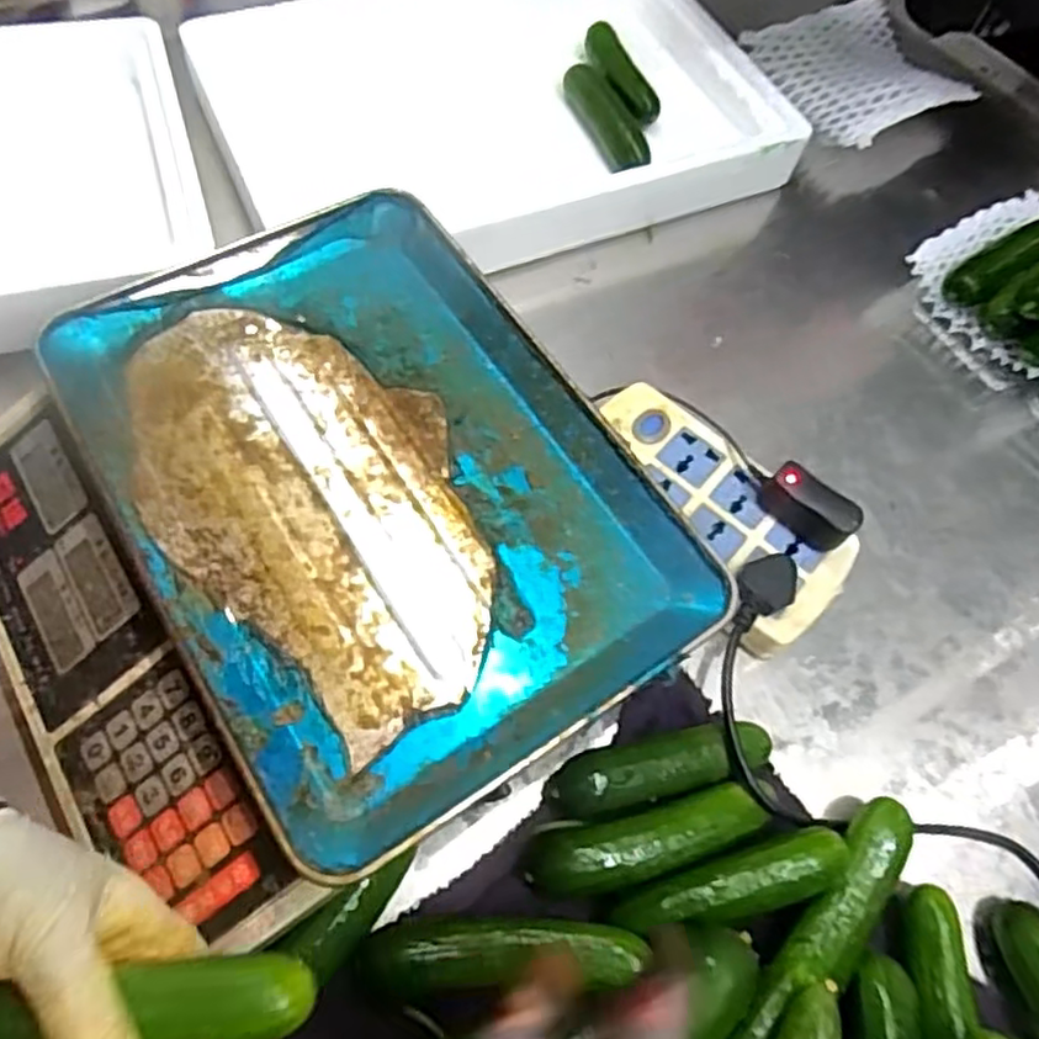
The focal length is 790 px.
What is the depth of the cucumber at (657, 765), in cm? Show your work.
Opposite edges: (544, 797), (771, 743)
Physical size ≈ 12.8 cm
Apparent size = √((771 − 544)² + (797 − 743)²) = 233 px
Depth = focal length × physical size / apparent size = 790 × 12.8 / 233 = 43.4 cm
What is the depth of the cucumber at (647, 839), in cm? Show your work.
Opposite edges: (526, 874), (765, 814)
Physical size ≈ 13.0 cm
Apparent size = √((765 − 526)² + (874 − 814)²) = 246 px
Depth = focal length × physical size / apparent size = 790 × 13.0 / 246 = 41.7 cm
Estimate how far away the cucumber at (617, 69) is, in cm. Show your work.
Opposite edges: (589, 27), (653, 124)
Physical size ≈ 10.2 cm
Apparent size = √((653 − 589)² + (124 − 27)²) = 116 px
Depth = focal length × physical size / apparent size = 790 × 10.2 / 116 = 69.5 cm
